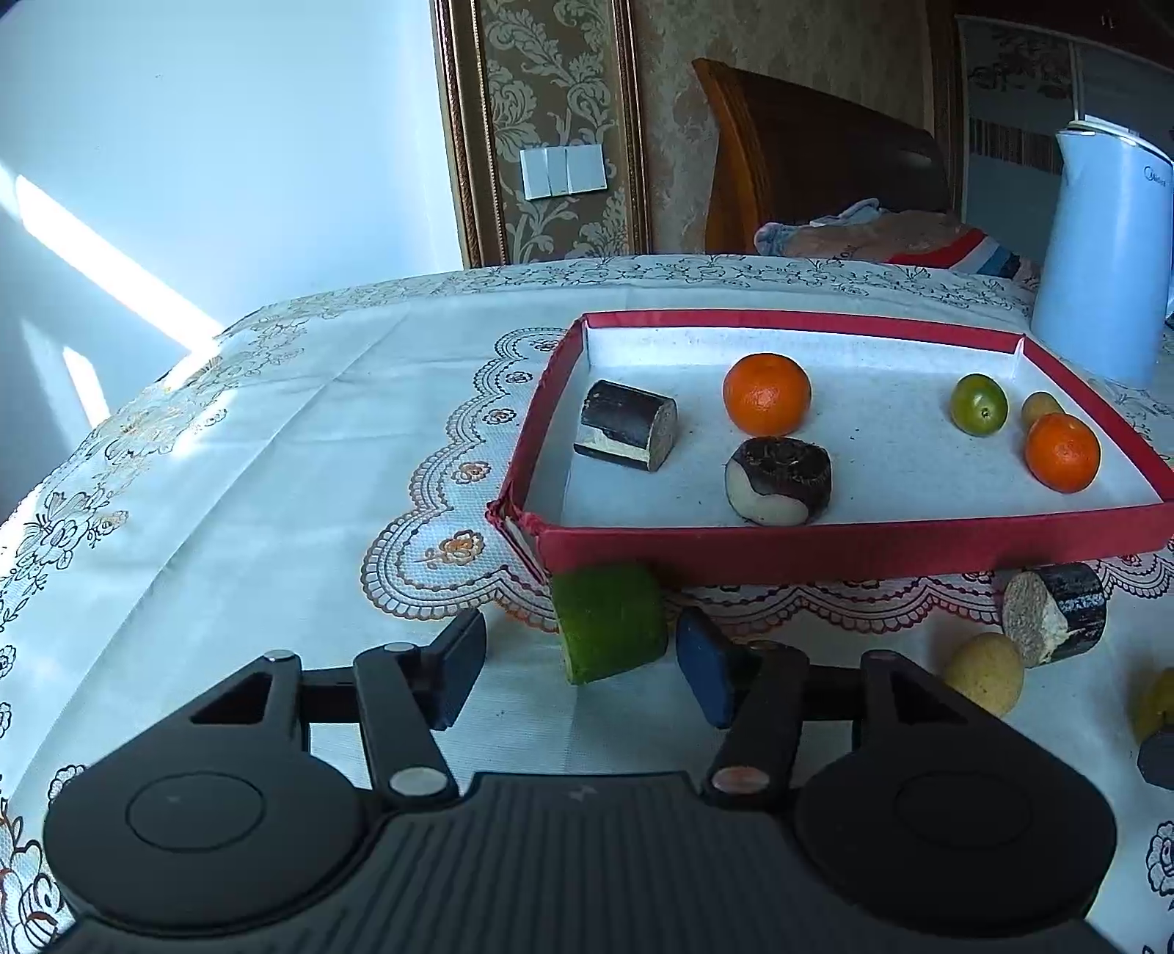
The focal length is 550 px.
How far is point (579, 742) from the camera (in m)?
0.14
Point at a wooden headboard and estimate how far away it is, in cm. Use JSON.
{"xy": [800, 153], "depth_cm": 111.9}
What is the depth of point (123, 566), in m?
0.21
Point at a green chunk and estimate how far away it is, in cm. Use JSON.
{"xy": [609, 610], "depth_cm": 14.5}
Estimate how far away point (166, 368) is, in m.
0.64
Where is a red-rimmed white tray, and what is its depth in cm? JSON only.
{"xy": [927, 498], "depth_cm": 20.7}
